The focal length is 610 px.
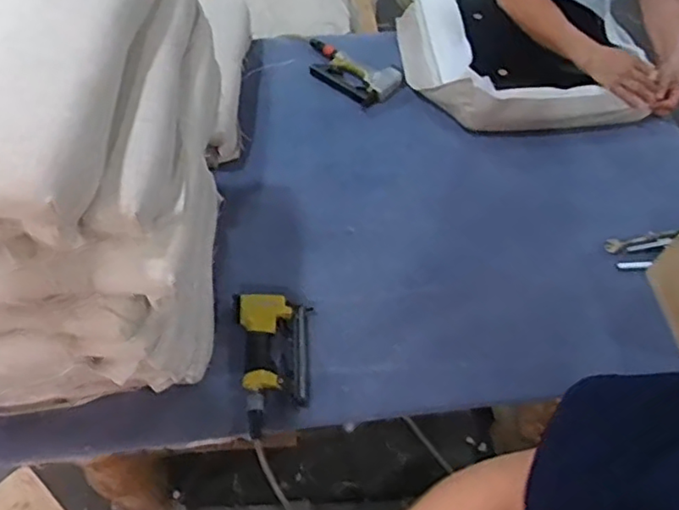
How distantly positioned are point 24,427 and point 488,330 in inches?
32.32

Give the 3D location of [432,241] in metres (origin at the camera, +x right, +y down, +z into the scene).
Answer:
(0.189, -0.029, 1.240)

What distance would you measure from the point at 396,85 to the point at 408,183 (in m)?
0.277

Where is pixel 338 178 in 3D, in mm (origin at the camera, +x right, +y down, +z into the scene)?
(-3, -168, 1330)

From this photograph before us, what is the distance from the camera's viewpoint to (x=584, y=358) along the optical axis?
1148mm

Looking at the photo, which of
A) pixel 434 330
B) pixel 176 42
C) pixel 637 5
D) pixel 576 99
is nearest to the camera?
pixel 176 42

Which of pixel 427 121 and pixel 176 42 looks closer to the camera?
pixel 176 42

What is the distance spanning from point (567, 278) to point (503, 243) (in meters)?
0.141

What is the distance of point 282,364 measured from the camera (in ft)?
3.468

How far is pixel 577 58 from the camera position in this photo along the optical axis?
136.8cm

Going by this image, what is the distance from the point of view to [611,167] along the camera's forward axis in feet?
4.422

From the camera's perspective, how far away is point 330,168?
134.3 cm

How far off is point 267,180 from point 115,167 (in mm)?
689

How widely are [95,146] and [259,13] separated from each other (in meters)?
1.567

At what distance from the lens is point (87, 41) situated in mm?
624

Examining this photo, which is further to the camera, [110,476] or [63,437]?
[110,476]

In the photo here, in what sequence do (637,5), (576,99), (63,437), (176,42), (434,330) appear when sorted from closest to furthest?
(176,42) → (63,437) → (434,330) → (576,99) → (637,5)

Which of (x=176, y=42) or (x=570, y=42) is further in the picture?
(x=570, y=42)

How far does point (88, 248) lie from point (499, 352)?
2.526 ft

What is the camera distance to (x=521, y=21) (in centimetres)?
138.3

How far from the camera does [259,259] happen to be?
46.42 inches

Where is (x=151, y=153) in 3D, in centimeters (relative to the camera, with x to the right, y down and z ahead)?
(-20.6, -11.1, 66.8)

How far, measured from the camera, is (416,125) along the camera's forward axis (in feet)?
4.547
